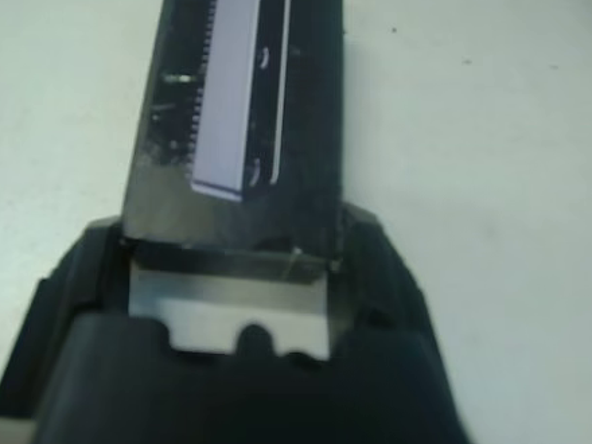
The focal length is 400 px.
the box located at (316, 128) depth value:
10.3 cm
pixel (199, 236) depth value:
8.9 cm
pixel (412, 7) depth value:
18.8 cm
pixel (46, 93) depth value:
13.7 cm
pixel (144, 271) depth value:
10.9 cm
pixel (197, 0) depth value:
11.3 cm
